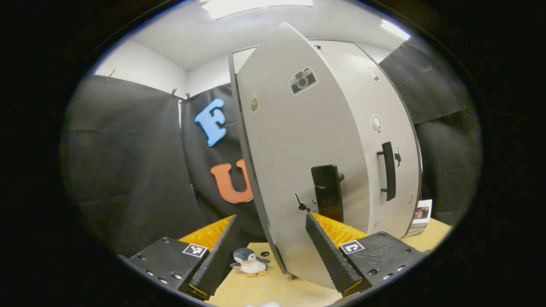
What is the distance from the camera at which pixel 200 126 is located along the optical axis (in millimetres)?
883

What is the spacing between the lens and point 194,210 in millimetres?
729

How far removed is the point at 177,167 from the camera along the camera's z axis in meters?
0.718

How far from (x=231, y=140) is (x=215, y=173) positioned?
0.278 meters

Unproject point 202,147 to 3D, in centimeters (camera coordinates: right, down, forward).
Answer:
(-49.8, -6.9, 87.5)

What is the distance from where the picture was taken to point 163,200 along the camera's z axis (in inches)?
21.57

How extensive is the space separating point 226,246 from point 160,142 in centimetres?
87.2

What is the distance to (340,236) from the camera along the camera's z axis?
7.7 cm

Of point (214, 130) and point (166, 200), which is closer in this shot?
point (166, 200)

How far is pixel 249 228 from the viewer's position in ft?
2.692

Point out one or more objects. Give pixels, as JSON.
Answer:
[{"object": "plush penguin toy", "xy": [250, 262]}]

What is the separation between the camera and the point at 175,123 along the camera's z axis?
77.0cm

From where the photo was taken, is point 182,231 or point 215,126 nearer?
point 182,231

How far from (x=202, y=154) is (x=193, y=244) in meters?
0.923

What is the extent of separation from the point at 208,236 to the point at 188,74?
1623 millimetres

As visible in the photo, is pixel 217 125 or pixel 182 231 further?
pixel 217 125

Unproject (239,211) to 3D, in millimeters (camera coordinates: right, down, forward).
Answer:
(-224, 425, 832)

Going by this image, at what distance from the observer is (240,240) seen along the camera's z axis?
0.819 m
